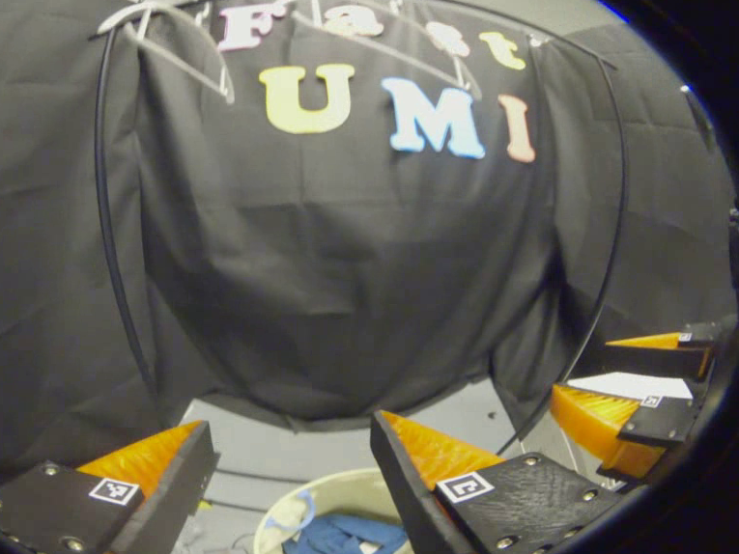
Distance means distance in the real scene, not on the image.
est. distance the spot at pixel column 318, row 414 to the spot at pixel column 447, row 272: 750 millimeters
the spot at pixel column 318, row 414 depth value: 1072 millimeters
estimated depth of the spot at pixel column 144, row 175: 797 millimeters
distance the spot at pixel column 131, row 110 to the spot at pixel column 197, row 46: 391 millimeters
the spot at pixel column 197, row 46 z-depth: 721 millimeters
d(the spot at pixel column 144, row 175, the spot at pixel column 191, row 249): 372 millimeters
